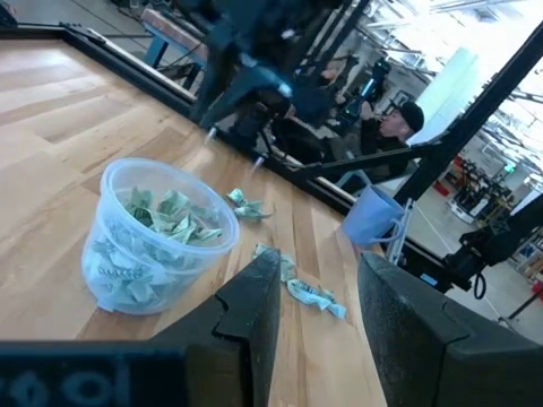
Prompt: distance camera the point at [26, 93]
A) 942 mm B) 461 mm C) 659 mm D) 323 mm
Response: B

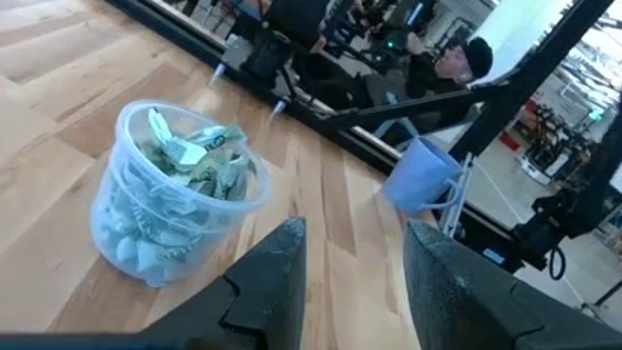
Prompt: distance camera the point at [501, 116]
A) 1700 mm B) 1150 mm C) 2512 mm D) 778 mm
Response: D

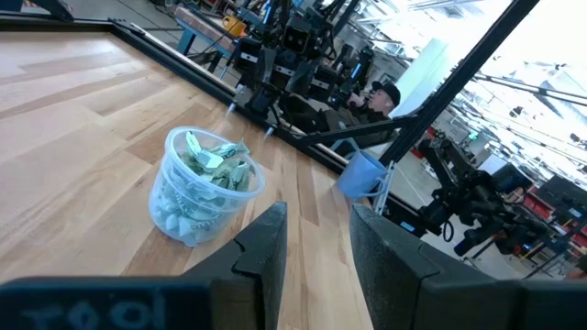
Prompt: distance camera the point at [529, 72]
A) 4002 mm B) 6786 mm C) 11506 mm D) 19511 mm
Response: A

